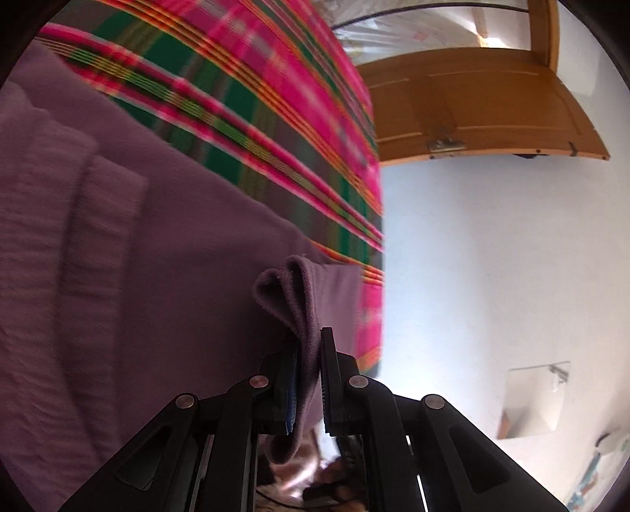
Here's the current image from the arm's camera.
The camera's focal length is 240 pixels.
| farther from lens, the purple garment at 138,256 or the spot at pixel 487,422 | the spot at pixel 487,422 |
| distance camera to the spot at pixel 468,279 | 39.5 inches |
| the spot at pixel 228,260 depth (from camera) | 6.0 inches |
